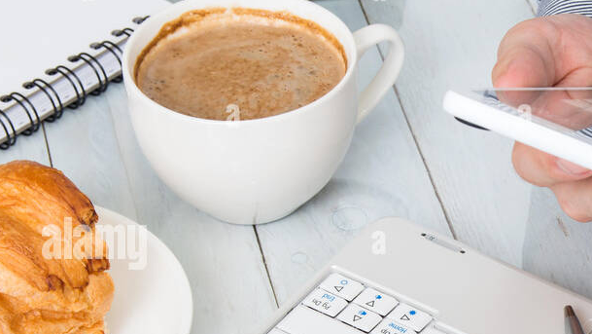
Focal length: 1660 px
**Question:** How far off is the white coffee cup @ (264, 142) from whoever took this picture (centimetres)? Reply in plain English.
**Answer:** The distance from the camera to the white coffee cup @ (264, 142) is 64.8 cm.

